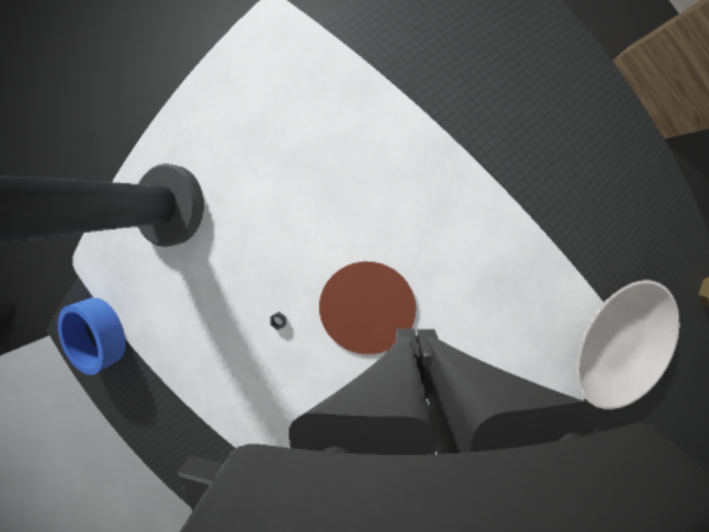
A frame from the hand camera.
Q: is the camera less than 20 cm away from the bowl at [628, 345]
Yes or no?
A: No.
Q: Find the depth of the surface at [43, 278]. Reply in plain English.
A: The surface at [43, 278] lies at roughly 140.2 cm from the camera.
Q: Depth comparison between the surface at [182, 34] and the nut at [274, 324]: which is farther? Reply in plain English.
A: When the surface at [182, 34] and the nut at [274, 324] are compared by camera distance, the farther is the surface at [182, 34].
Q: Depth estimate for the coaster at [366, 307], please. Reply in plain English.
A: The coaster at [366, 307] is at a depth of 34.9 cm.
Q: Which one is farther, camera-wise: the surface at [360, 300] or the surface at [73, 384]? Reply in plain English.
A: Out of the surface at [360, 300] and the surface at [73, 384], the one further from the camera is the surface at [73, 384].
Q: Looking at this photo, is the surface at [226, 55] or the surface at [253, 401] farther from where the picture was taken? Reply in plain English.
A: Given the surface at [226, 55] and the surface at [253, 401], the farther one from the lens is the surface at [253, 401].
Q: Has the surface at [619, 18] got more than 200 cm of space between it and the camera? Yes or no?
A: No.
